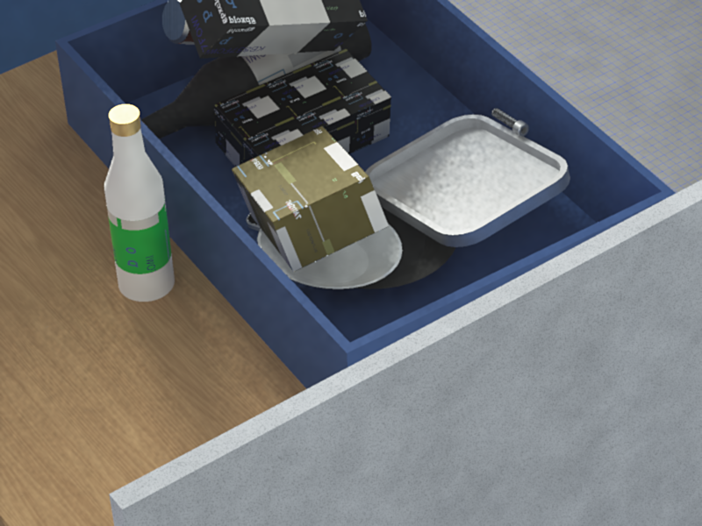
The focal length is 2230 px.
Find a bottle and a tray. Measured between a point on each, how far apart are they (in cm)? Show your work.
Bottle: pixel (137, 213), depth ≈ 227.5 cm
Tray: pixel (467, 180), depth ≈ 239.5 cm
Gap across the image ≈ 34.4 cm
Depth gap = 239.5 − 227.5 = 12.0 cm
Total distance = √(gap across the image² + depth gap²) = √(34.4² + 12.0²) = 36.4 cm
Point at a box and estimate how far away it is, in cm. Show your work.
Position in the image: (305, 110)
Edges: (224, 153), (381, 86)
Span in the image = √((381 − 224)² + (153 − 86)²) = 171 px
Actual span ≈ 19.1 cm
Depth = focal length × actual span ÷ span in the image = 2230 × 19.1 ÷ 171 = 249.1 cm
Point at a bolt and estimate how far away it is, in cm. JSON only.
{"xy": [512, 122], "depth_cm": 241.8}
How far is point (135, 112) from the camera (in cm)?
222.5
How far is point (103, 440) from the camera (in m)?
2.22
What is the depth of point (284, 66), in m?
2.54
